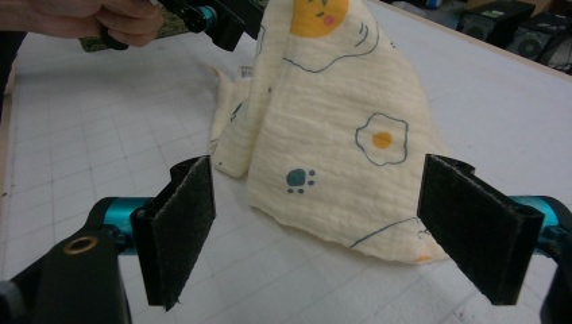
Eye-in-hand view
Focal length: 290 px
What depth does the camera see the cloth near x=329, y=127 at? A rough figure will do. Write numbers in words.
=> seventeen centimetres
What depth does the camera see point x=499, y=105 at? A rough figure will do. Write numbers in words.
=> twenty-eight centimetres
What depth does the camera see point x=262, y=93 at? A rough figure will do. Write numbers in words.
=> eighteen centimetres
What depth does the camera see point x=526, y=33 at? A rough figure will do. Write numbers in words.
=> one hundred twenty-five centimetres
What depth does the camera see point x=259, y=196 at? A rough figure will do. Write numbers in words.
=> eighteen centimetres
What depth does the camera see point x=194, y=141 at? A rough figure will do. Write numbers in words.
=> twenty-three centimetres
